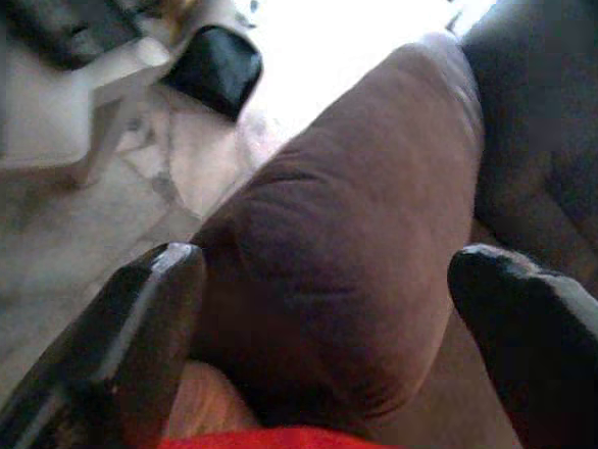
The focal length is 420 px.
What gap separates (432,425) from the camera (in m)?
0.48

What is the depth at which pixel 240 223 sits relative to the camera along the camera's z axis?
331 mm

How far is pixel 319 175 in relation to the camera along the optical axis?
1.094 feet

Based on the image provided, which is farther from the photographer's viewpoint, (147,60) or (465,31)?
(465,31)

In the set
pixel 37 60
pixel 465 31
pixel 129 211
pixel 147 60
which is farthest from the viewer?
pixel 129 211

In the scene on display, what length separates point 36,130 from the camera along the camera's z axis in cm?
38.5

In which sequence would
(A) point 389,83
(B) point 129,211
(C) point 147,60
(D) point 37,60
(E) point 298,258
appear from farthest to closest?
(B) point 129,211 → (C) point 147,60 → (A) point 389,83 → (D) point 37,60 → (E) point 298,258

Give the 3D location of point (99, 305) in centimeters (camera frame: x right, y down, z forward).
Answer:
(-3.3, 1.3, 6.8)

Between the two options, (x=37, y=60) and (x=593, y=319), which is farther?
(x=37, y=60)

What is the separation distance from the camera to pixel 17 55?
1.268 feet

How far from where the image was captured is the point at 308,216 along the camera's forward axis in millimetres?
310

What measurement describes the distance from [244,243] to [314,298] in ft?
0.23

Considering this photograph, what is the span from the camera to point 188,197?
0.94 meters

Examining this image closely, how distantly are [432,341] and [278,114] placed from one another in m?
1.01

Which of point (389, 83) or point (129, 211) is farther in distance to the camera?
point (129, 211)

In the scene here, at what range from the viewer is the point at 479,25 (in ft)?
2.20

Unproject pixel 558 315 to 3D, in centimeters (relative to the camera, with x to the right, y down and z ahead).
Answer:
(4.3, 1.5, 6.7)

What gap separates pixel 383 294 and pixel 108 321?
27.1cm

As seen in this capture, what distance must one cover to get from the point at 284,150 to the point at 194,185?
2.067 ft

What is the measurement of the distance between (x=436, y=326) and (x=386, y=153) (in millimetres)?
160

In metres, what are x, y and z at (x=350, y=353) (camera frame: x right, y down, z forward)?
(0.040, 0.101, 0.322)

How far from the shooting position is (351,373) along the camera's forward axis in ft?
1.09

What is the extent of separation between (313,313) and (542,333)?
248mm
